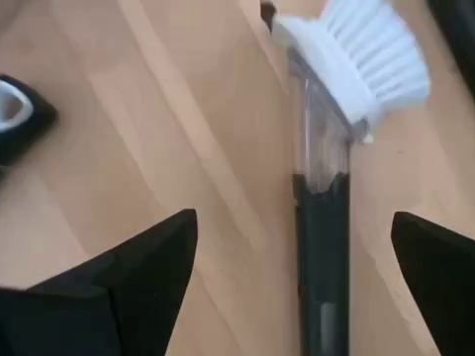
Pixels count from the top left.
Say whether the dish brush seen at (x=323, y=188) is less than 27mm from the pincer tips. Nope.
